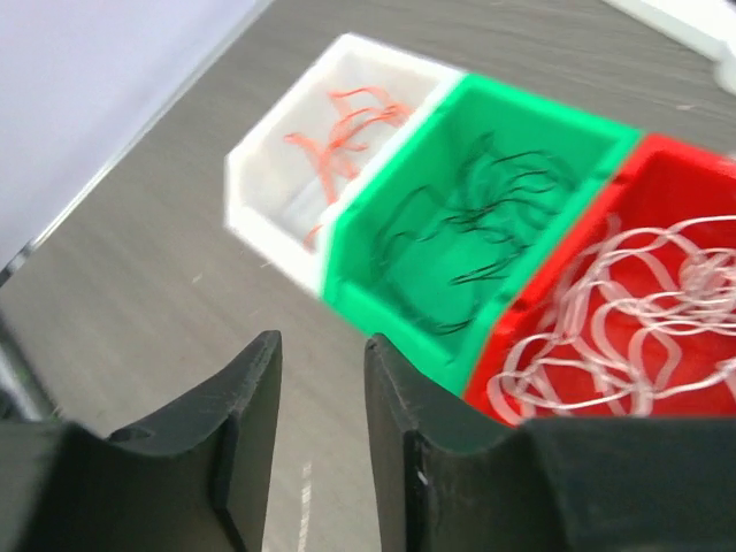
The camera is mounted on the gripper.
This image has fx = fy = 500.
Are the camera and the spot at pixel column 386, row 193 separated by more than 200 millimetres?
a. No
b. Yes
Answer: b
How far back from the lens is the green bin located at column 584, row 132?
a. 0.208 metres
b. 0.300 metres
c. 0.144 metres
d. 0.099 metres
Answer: b
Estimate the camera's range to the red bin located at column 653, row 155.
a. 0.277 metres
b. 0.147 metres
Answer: a
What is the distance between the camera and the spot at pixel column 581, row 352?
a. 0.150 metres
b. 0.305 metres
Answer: b
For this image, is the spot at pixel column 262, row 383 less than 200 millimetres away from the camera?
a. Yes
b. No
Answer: a
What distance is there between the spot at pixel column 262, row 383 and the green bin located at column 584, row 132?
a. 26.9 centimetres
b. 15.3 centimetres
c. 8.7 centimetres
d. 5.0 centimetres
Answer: a
